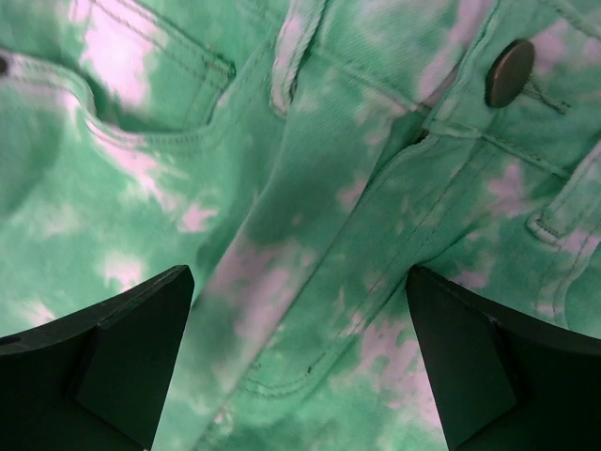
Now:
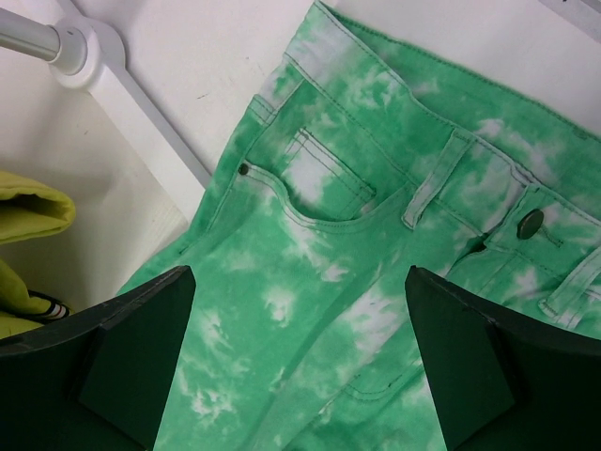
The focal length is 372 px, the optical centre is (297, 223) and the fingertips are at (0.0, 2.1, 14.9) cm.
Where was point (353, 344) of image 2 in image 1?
[231, 328]
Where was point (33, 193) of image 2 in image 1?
out of view
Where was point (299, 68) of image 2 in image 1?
out of view
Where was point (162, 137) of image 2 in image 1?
out of view
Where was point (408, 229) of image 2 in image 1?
[280, 121]
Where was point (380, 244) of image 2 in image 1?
[248, 158]
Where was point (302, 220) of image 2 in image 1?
[121, 140]
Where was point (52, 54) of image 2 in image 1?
out of view
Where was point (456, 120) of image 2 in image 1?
out of view
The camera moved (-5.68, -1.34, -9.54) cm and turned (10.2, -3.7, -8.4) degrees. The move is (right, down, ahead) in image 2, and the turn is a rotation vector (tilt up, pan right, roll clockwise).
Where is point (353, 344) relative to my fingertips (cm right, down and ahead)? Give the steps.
In image 1: (231, 328)
Lens distortion: small
Corrected for the turn = (231, 328) rotated by (-10.2, 3.7, 8.4) degrees = (232, 392)
Shift in x = 232 − 353 = -121 px
Pixels from centre = 232 − 297 = -65 px
Depth = (focal length × move right − pixels from centre × move ahead) ÷ shift = (372 × (-5.68) − (-65) × (-9.54)) ÷ (-121) = (-2112.96 − 620.1) ÷ (-121) = -2733.06 ÷ (-121) = 22.6 cm
Right of the camera = (x − centre x) × depth ÷ focal length = (353 − 297) × 22.6 ÷ 372 = 3.4 cm
Down from the camera = (y − centre y) × depth ÷ focal length = (344 − 223) × 22.6 ÷ 372 = 7.4 cm
From the fingertips = (right, down, depth) − fingertips = (3.4, 7.4, 22.6) − (0.0, 2.1, 14.9) = (3.4, 5.3, 7.7) cm
Between the fingers? no
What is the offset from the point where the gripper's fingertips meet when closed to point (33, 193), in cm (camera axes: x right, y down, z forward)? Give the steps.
In image 1: out of view, so can't triangulate
Depth by eye ≈ 24.8 cm
Right of the camera ≈ -17.9 cm
Down from the camera ≈ -2.1 cm
From the fingertips = (right, down, depth) − fingertips = (-17.9, -2.1, 24.8) − (0.0, 2.1, 14.9) = (-17.9, -4.2, 9.9) cm
Between the fingers? no
